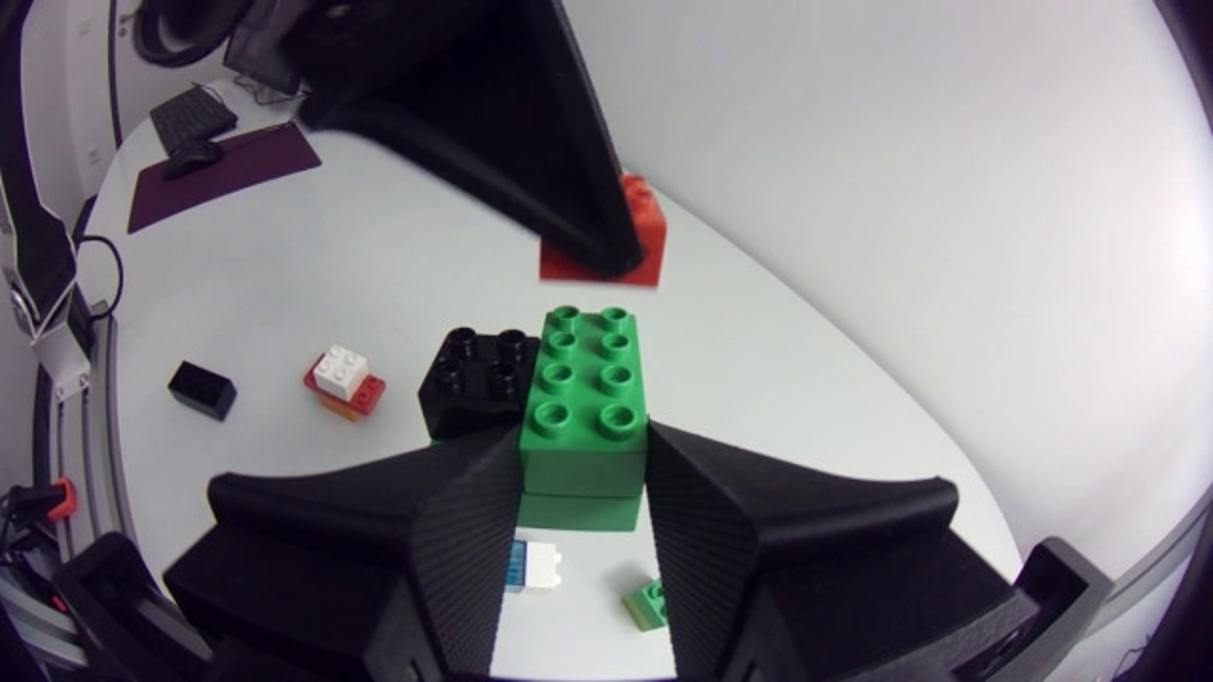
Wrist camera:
width of the green brick at (582,442)?
1.2 inches
How far back from the lens is the green brick at (582,442)?
3.9 inches
